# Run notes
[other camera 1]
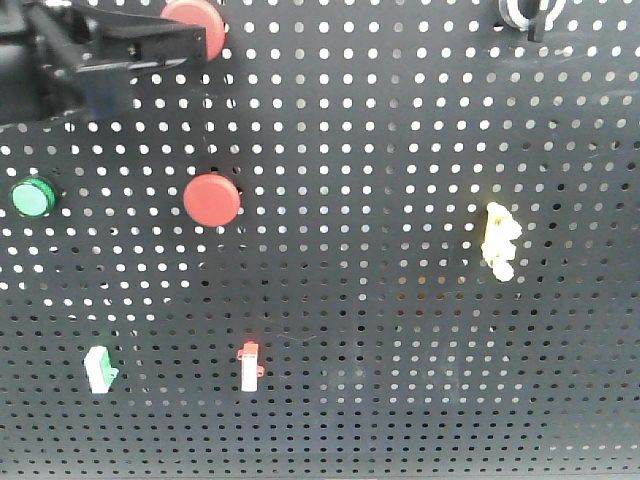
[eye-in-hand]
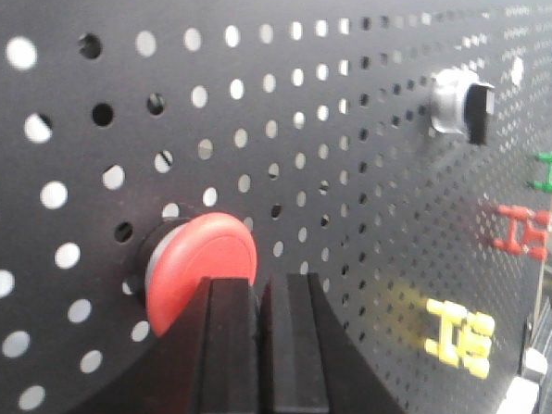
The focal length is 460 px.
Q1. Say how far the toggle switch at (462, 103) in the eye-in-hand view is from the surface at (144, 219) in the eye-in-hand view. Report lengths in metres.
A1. 0.197 metres

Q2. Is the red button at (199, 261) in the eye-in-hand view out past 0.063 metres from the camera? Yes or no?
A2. yes

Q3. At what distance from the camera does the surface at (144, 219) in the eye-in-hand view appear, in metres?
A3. 0.135 metres

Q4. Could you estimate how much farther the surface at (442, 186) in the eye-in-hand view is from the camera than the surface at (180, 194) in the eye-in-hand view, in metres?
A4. 0.160 metres

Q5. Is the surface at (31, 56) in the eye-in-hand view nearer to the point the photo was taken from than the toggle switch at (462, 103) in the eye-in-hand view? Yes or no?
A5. yes

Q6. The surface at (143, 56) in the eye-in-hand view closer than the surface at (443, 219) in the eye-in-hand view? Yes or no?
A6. yes

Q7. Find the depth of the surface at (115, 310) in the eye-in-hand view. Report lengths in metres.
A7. 0.133 metres

